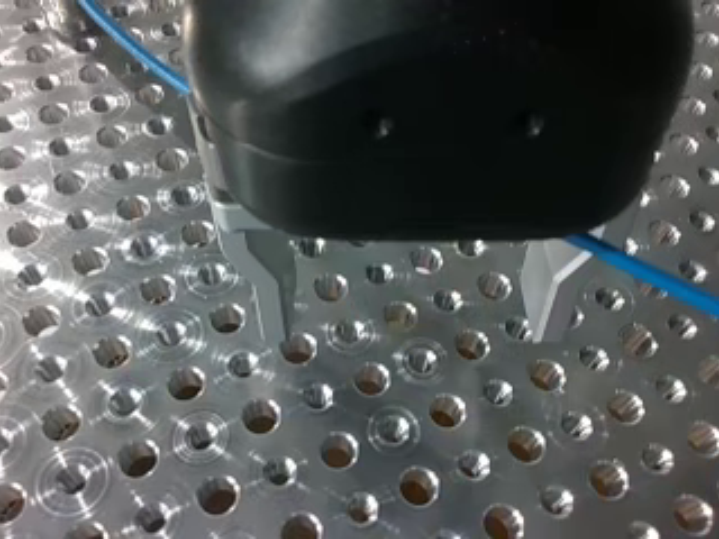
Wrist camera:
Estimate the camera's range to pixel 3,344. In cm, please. 16.7 cm from the camera.
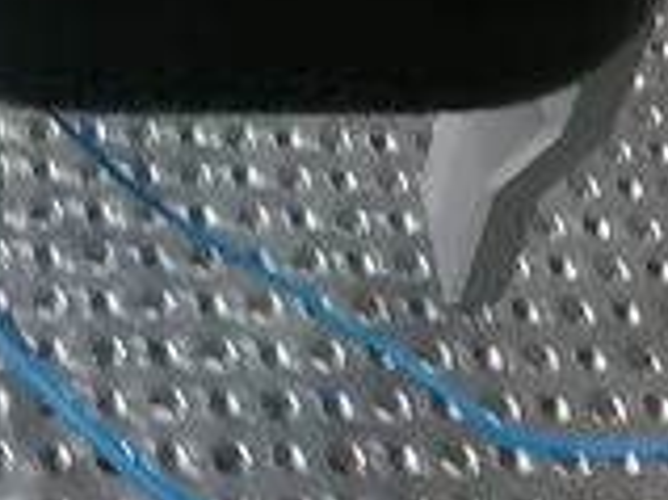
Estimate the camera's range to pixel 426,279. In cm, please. 35.2 cm from the camera.
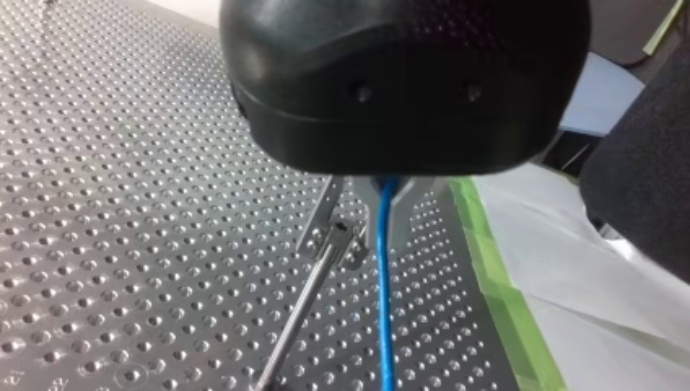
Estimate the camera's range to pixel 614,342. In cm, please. 49.2 cm from the camera.
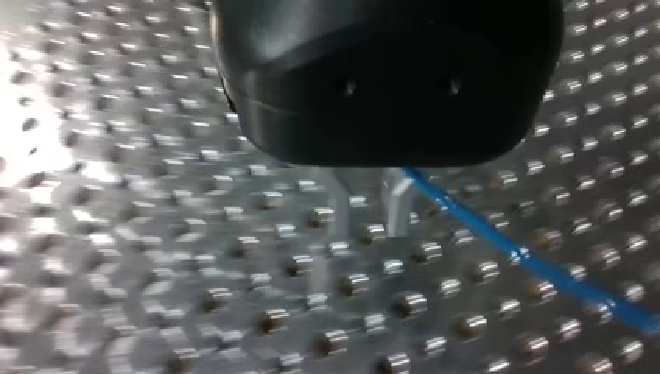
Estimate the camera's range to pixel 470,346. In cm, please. 15.0 cm from the camera.
